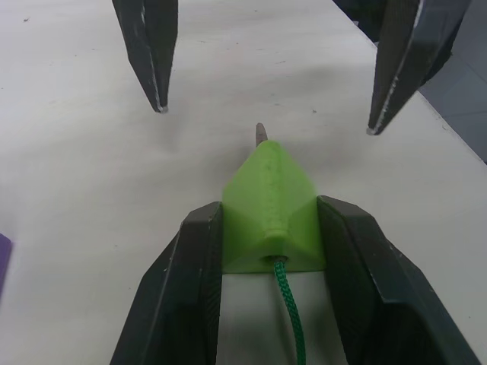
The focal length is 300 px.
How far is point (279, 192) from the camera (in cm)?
8.1
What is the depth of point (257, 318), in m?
0.085
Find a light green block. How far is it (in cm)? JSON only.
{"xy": [269, 197], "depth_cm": 8.0}
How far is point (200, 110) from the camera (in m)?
0.134
